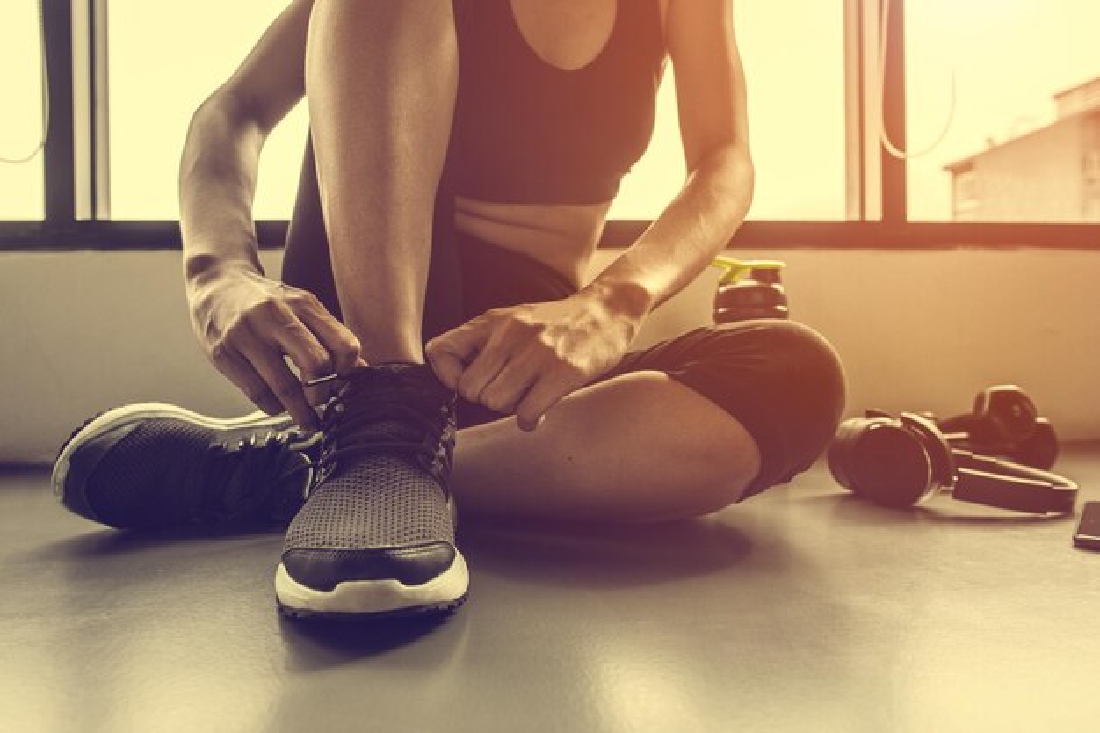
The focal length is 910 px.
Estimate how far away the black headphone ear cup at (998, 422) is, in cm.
148.0
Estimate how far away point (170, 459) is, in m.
0.969
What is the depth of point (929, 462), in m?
1.151
